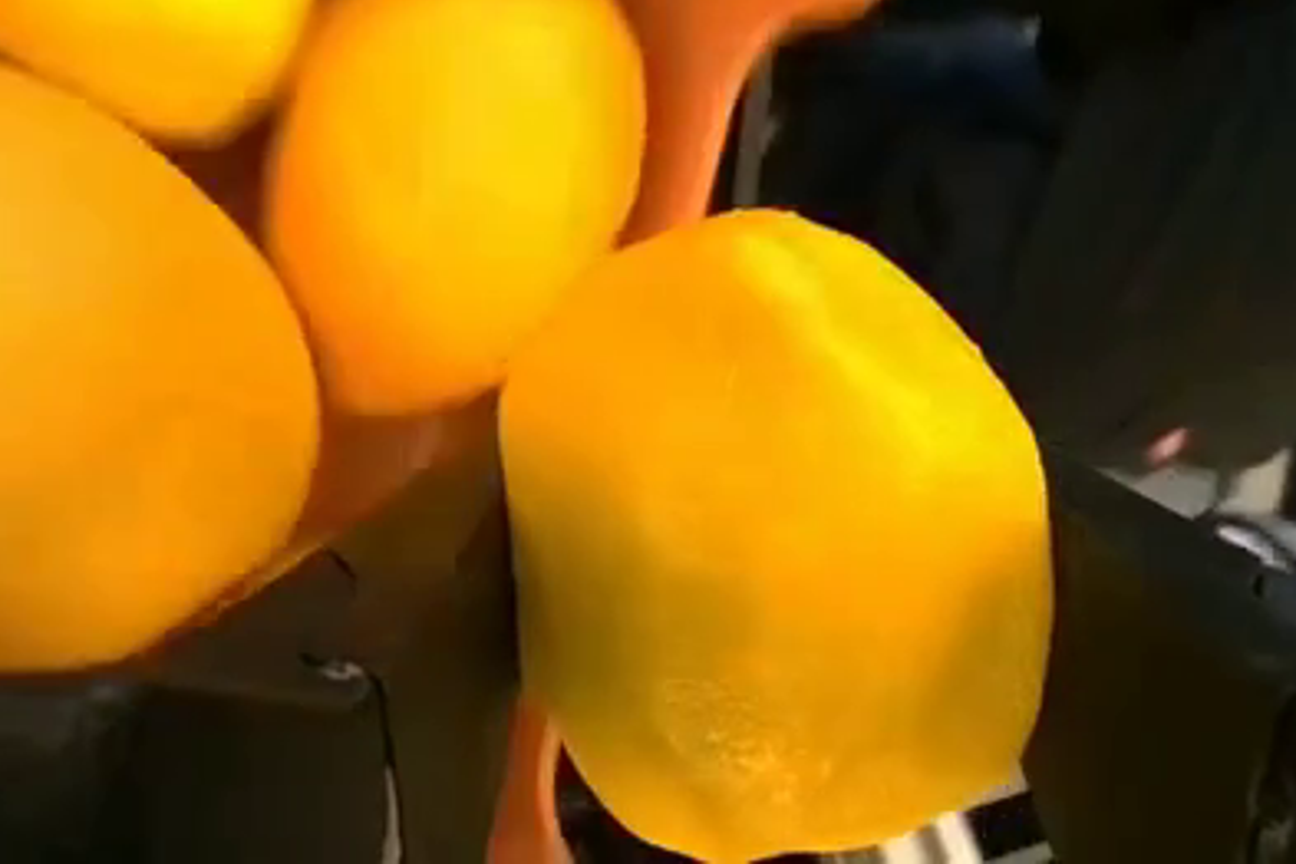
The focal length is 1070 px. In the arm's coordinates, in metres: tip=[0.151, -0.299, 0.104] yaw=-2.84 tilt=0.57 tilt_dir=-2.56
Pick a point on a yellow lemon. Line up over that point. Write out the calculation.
Yellow lemon: pixel (779, 542)
Spot straight below the gripper: (487, 348)
Offset right in the picture ≈ -0.013 m (measured parallel to the ground, though from here the point appears right of the landing spot)
Offset up in the picture ≈ 0.005 m (measured parallel to the ground, though from here the point appears below the landing spot)
Picture right, in the arm's axes = (cos(yaw), sin(yaw)) = (cos(-2.84), sin(-2.84)) = (-0.955, -0.297)
Picture up, in the arm's axes = (-sin(yaw), cos(yaw)) = (0.297, -0.955)
Move = offset right * picture right + offset up * picture up = -0.013 * (-0.955, -0.297) + 0.005 * (0.297, -0.955) = (0.014, -0.001) m
New position = tip + move = (0.151, -0.299) + (0.014, -0.001) = (0.165, -0.300) m
Distance to move = sqrt(0.014^2 + (-0.001)^2) = 0.014 m
Lined up before moving (within 0.02 m)? 0.014 < 0.02, so yes
